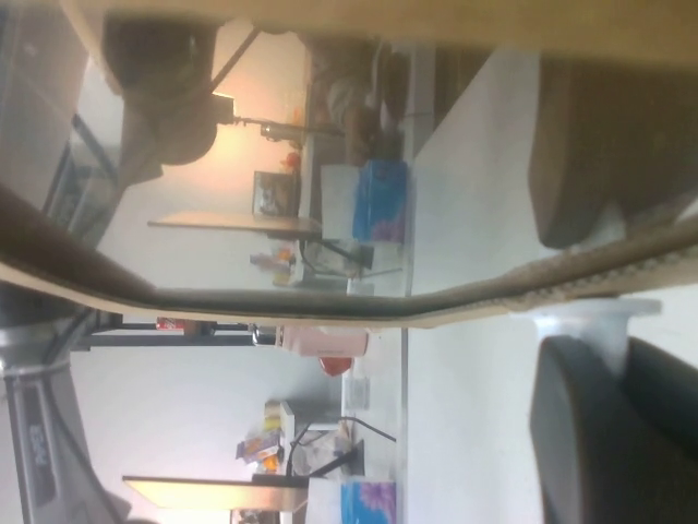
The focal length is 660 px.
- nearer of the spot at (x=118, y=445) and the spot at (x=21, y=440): spot at (x=21, y=440)
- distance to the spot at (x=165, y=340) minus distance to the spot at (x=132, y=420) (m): -1.6
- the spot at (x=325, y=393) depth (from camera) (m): 4.0
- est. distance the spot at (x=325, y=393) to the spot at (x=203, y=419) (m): 0.7
